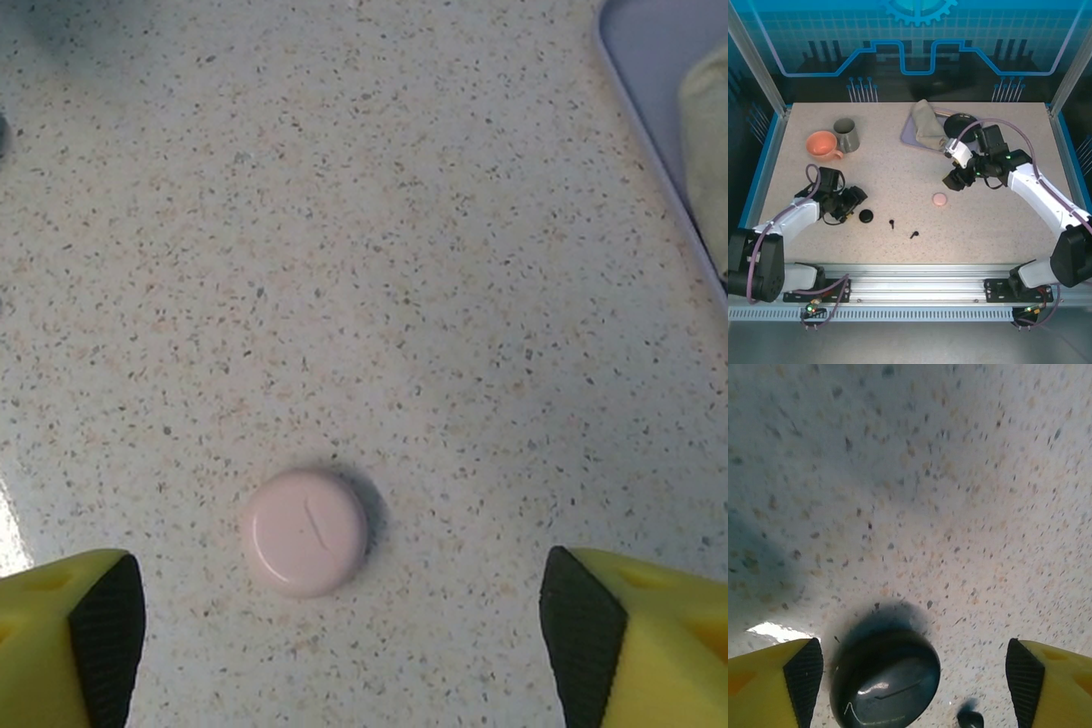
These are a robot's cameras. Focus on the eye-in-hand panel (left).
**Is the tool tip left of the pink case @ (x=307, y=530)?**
no

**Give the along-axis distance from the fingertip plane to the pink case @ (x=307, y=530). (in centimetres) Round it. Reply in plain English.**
The remaining forward travel before the fingers are even with the pink case @ (x=307, y=530) is 12 cm.

